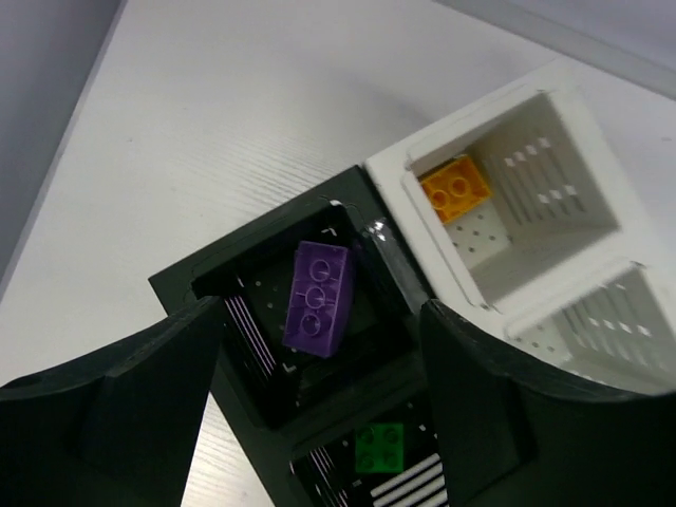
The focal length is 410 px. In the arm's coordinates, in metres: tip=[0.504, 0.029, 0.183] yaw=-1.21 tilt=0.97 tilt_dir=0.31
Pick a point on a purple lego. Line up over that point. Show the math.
Purple lego: at (319, 296)
Where the gripper would land: (312, 301)
Error right in the picture ≈ 0.005 m
Error up in the picture ≈ 0.004 m
Picture right, in the arm's axes = (cos(yaw), sin(yaw)) = (cos(-1.21), sin(-1.21)) = (0.353, -0.936)
Picture up, in the arm's axes = (-sin(yaw), cos(yaw)) = (0.936, 0.353)
Move = error right · picture right + error up · picture up = 0.005 · (0.353, -0.936) + 0.004 · (0.936, 0.353) = (0.006, -0.003) m
Goal = tip + move = (0.504, 0.029) + (0.006, -0.003) = (0.510, 0.026) m
Length of the move = √(0.006² + (-0.003)²) = 0.007 m
Already lined up (within 0.02 m)? 0.007 < 0.02, so yes
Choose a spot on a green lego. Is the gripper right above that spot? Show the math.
Green lego: at (380, 447)
Where the gripper would land: (312, 301)
Error right in the picture ≈ 0.045 m
Error up in the picture ≈ -0.094 m
Picture right, in the arm's axes = (cos(yaw), sin(yaw)) = (cos(-1.21), sin(-1.21)) = (0.353, -0.936)
Picture up, in the arm's axes = (-sin(yaw), cos(yaw)) = (0.936, 0.353)
Move = error right · picture right + error up · picture up = 0.045 · (0.353, -0.936) + (-0.094) · (0.936, 0.353) = (-0.072, -0.075) m
Goal = tip + move = (0.504, 0.029) + (-0.072, -0.075) = (0.432, -0.046) m
Length of the move = √((-0.072)² + (-0.075)²) = 0.104 m
Lined up (within 0.02 m)? 0.104 ≥ 0.02, so no
